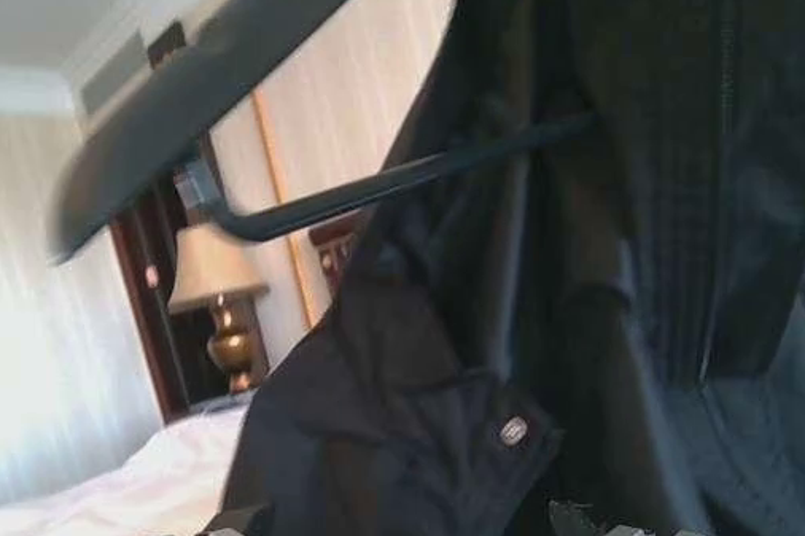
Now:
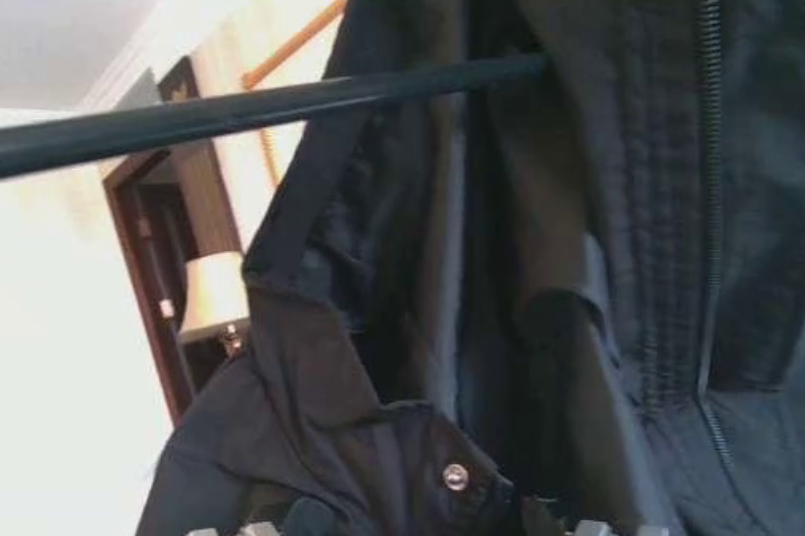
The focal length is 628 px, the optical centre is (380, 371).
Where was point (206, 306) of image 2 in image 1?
[196, 276]
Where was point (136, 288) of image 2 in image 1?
[121, 257]
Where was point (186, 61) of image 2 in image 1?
[178, 25]
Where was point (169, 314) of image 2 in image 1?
[153, 283]
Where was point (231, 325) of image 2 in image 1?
[221, 296]
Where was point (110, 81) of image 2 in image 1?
[95, 44]
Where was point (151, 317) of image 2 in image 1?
[136, 286]
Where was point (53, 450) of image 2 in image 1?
[35, 417]
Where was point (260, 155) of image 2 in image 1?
[252, 126]
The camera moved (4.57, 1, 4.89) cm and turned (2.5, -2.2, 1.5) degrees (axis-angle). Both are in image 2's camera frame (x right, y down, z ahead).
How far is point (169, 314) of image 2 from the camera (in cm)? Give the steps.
In image 1: (153, 283)
Lens distortion: small
Without the rotation = (153, 283) rotated by (-2.5, 2.2, -1.5) degrees = (179, 317)
Parallax in x = 179 − 169 = 10 px
Pixels from centre = 179 − 380 = -201 px
Depth = (focal length × move right − pixels from centre × move ahead) ÷ parallax = (628 × 4.57 − (-201) × 4.89) ÷ 10 = (2869.96 − (-982.89)) ÷ 10 = 3852.85 ÷ 10 = 385.3 cm
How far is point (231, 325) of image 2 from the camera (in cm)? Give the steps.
In image 1: (221, 296)
Lens distortion: small
Without the rotation = (221, 296) rotated by (-2.5, 2.2, -1.5) degrees = (245, 328)
Parallax in x = 245 − 231 = 14 px
Pixels from centre = 245 − 380 = -135 px
Depth = (focal length × move right − pixels from centre × move ahead) ÷ parallax = (628 × 4.57 − (-135) × 4.89) ÷ 14 = (2869.96 − (-660.15)) ÷ 14 = 3530.11 ÷ 14 = 252.2 cm
